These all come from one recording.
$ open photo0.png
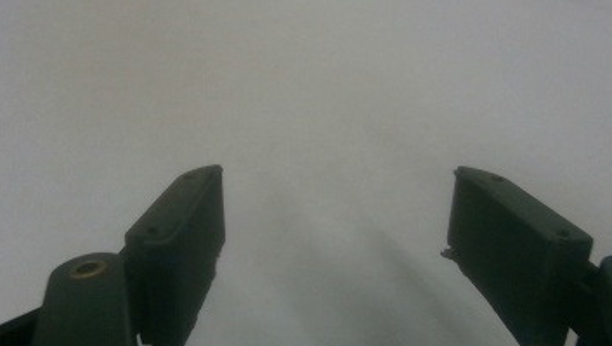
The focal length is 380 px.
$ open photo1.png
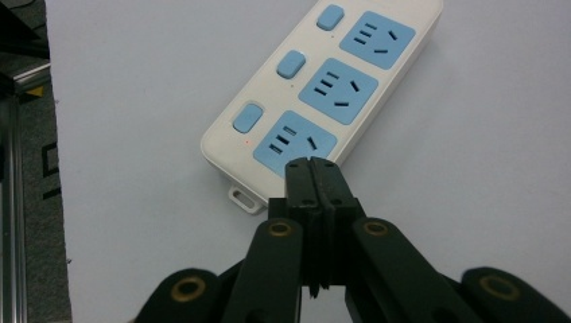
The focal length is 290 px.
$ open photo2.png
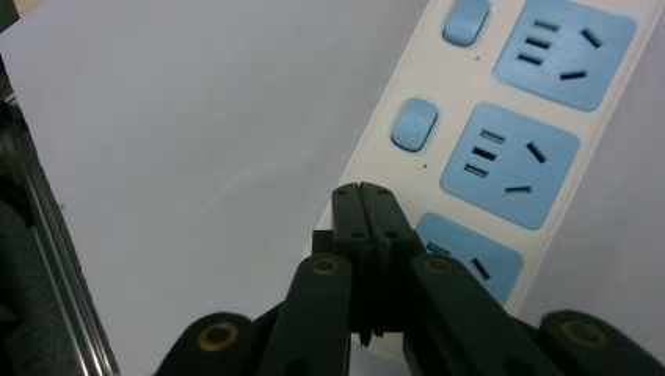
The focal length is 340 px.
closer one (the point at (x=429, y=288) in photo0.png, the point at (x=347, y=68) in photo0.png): The point at (x=429, y=288) in photo0.png.
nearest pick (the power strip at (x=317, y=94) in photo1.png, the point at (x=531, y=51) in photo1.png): The power strip at (x=317, y=94) in photo1.png.
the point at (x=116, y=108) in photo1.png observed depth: 8.5in.
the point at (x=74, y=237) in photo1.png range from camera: 7.3in.
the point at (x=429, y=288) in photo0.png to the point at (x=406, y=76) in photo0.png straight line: 3.9in.
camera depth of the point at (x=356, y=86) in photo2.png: 6.2in.
